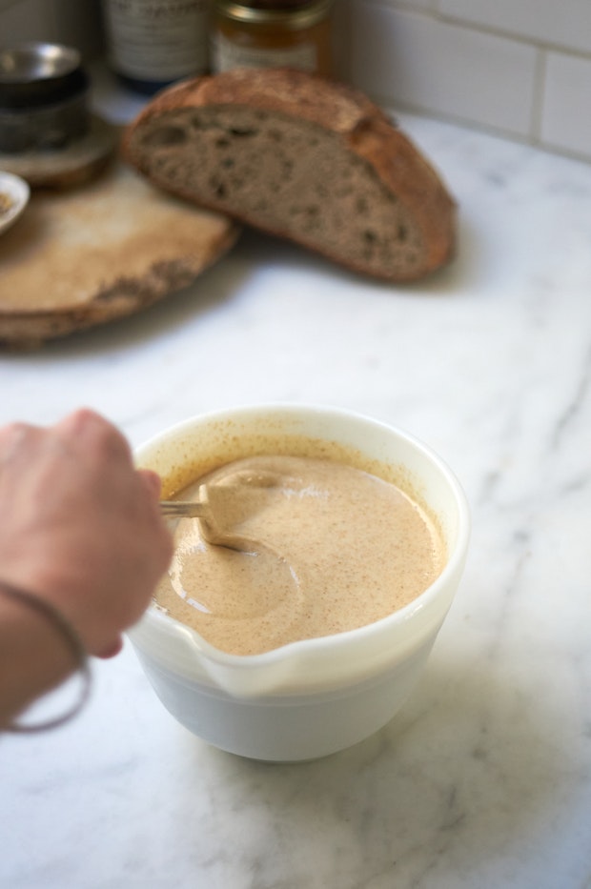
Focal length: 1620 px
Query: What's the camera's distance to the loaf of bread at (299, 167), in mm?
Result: The estimated depth of the loaf of bread at (299, 167) from the camera is 1068 millimeters.
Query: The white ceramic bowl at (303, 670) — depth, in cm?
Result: The range from the camera to the white ceramic bowl at (303, 670) is 69.8 centimeters.
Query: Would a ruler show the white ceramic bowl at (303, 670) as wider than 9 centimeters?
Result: Yes.
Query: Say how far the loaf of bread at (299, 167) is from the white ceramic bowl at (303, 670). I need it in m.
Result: The Euclidean distance from the loaf of bread at (299, 167) to the white ceramic bowl at (303, 670) measures 0.464 meters.
